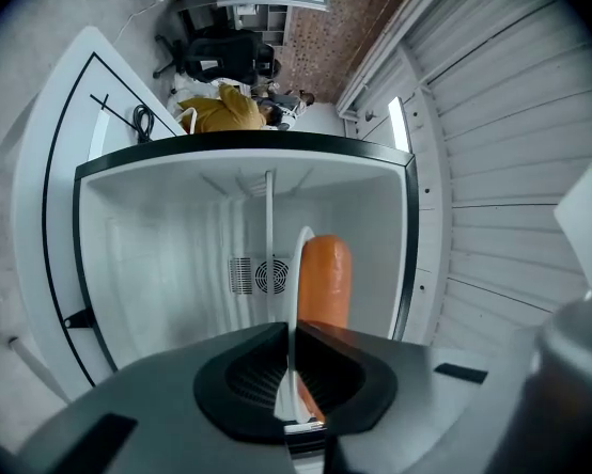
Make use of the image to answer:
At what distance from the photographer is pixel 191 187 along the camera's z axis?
20.2 cm

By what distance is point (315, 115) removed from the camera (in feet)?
9.408

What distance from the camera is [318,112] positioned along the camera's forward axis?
286.6 cm

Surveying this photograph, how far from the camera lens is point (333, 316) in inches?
4.50

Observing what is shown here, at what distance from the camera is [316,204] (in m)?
0.347

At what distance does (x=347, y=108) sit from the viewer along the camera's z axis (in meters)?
2.725

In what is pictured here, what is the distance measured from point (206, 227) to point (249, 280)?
15.0 centimetres

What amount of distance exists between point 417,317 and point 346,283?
2.203 meters

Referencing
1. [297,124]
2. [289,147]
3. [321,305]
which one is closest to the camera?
[321,305]

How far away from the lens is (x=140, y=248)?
0.211 meters

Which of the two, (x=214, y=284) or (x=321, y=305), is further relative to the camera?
(x=214, y=284)

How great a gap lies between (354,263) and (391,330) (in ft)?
0.387

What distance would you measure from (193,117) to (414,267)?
4.721 ft

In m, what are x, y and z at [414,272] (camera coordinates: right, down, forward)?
(0.148, 0.043, 0.175)

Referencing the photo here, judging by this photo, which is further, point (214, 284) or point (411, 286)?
point (214, 284)

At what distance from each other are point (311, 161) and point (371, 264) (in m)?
0.162

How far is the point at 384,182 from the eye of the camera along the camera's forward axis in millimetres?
184

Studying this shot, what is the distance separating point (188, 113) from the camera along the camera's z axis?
89.2 centimetres

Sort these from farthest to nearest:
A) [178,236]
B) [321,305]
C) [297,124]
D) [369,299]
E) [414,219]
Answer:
[297,124] → [178,236] → [369,299] → [414,219] → [321,305]

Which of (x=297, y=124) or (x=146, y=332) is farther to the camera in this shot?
(x=297, y=124)

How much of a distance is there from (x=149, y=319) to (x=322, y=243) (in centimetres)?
33.2

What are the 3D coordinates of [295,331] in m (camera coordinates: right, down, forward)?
(0.000, 0.062, 0.095)

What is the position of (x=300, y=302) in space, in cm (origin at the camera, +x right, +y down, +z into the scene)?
(0.4, 5.0, 11.6)
